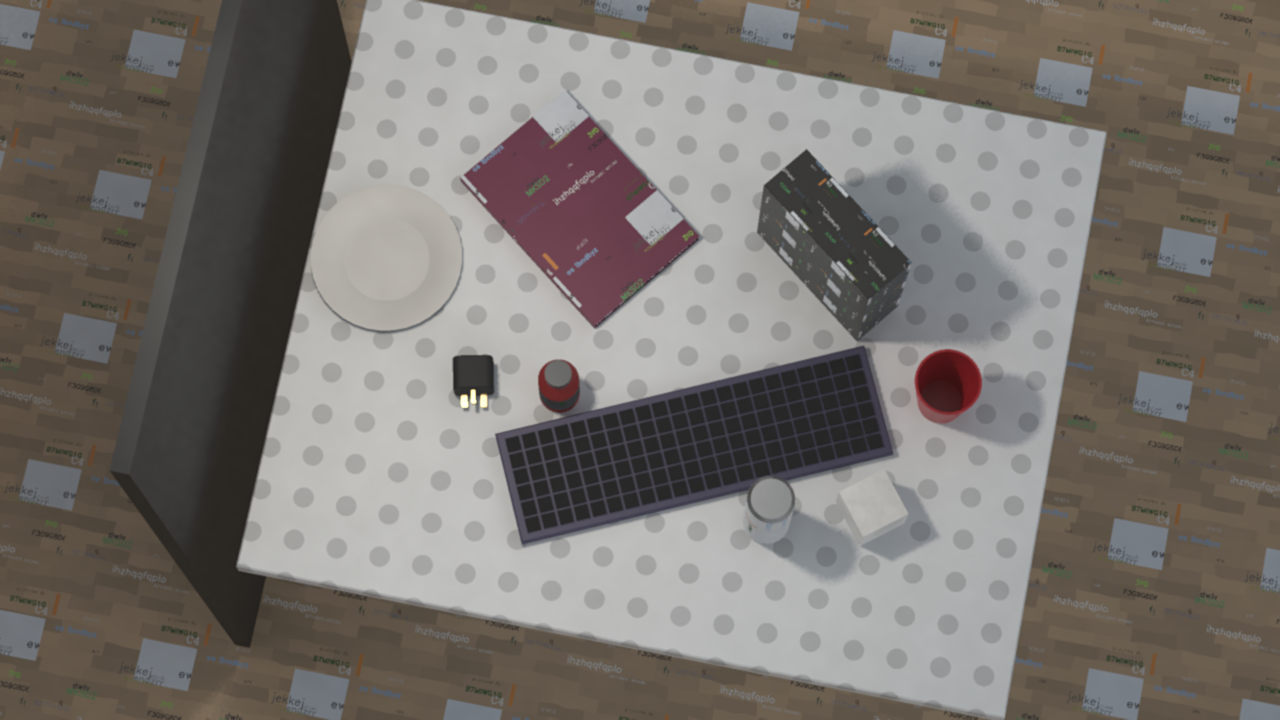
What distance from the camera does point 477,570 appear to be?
12.687 ft

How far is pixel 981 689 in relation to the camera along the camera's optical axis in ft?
12.596

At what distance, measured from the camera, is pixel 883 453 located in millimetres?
3887

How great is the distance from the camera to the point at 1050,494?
4511mm

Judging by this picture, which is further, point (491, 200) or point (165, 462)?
point (491, 200)

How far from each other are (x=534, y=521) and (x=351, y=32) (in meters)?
1.045

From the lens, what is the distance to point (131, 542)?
4.489 metres

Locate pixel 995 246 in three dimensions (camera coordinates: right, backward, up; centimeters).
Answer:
(41.1, -395.9, 13.1)

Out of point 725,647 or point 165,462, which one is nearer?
point 165,462

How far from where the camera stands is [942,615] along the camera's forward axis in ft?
12.659

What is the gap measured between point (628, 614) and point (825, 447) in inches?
11.53

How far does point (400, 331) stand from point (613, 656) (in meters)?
0.714

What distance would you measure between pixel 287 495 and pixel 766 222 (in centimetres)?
62.5

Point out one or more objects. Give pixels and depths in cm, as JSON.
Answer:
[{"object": "book", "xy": [579, 209], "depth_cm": 395.0}, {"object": "cup", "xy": [946, 385], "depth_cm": 391.6}]

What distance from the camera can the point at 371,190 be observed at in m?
3.955

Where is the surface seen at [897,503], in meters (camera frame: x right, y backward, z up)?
(0.288, -3.829, -0.160)

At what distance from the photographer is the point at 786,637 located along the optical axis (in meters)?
3.852
